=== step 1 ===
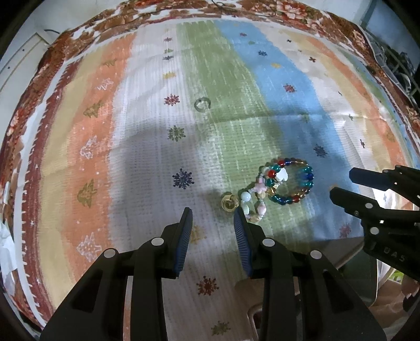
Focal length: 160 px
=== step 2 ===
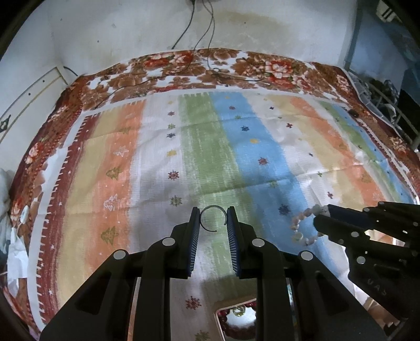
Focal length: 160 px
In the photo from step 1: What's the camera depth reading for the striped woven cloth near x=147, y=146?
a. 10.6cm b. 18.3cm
b. 18.3cm

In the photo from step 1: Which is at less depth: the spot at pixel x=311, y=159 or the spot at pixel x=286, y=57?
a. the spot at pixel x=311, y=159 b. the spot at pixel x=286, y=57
a. the spot at pixel x=311, y=159

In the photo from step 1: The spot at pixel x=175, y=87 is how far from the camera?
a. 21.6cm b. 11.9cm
a. 21.6cm

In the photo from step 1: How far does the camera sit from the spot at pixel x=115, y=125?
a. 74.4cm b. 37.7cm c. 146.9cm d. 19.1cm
d. 19.1cm

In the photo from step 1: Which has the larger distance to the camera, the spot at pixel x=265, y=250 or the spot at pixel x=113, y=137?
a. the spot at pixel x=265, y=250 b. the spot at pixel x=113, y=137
b. the spot at pixel x=113, y=137

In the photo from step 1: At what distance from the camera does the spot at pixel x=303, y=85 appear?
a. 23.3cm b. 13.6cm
a. 23.3cm

